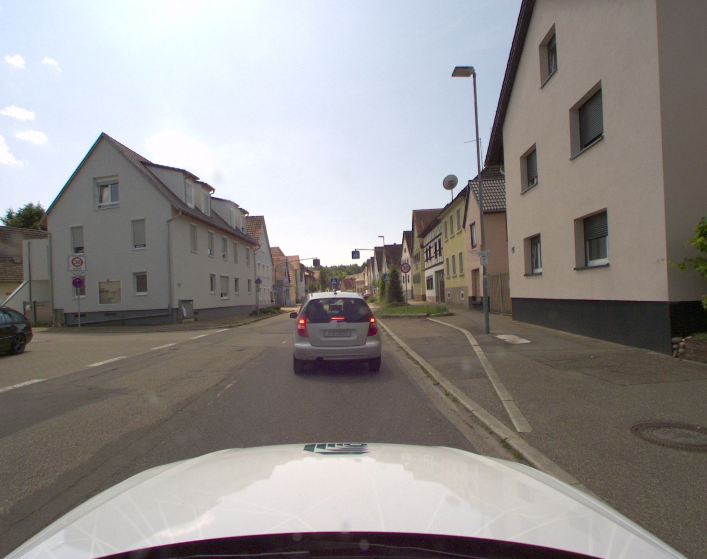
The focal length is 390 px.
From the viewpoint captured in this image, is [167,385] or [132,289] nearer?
[167,385]

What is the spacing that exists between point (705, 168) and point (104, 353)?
1441 centimetres

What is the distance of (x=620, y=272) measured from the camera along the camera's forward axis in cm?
859

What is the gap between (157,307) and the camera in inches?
843

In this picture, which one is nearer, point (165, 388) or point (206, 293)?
point (165, 388)

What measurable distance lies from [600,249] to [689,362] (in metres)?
4.41

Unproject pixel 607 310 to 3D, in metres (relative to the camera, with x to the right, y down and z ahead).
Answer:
(5.70, 0.71, 9.15)

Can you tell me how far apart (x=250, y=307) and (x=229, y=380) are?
2958 centimetres

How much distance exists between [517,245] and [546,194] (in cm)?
285

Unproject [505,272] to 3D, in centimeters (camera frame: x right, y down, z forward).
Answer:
(678, -28, 1805)

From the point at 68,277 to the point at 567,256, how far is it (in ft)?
85.3

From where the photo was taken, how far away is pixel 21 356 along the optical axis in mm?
10300

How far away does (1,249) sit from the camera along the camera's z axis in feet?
120

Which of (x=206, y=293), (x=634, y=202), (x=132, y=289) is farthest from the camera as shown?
(x=206, y=293)

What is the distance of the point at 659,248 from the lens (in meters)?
7.46

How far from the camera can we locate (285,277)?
54.4 m

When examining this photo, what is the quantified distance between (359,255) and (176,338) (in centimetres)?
2845

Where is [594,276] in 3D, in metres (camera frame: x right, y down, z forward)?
(5.64, -0.04, 9.58)

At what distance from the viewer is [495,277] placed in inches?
770

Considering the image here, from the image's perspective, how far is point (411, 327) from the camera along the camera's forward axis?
1626cm

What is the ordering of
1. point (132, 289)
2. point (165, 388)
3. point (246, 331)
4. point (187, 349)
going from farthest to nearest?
1. point (132, 289)
2. point (246, 331)
3. point (187, 349)
4. point (165, 388)

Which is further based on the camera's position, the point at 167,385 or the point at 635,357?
the point at 635,357

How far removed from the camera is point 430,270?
39.4 m
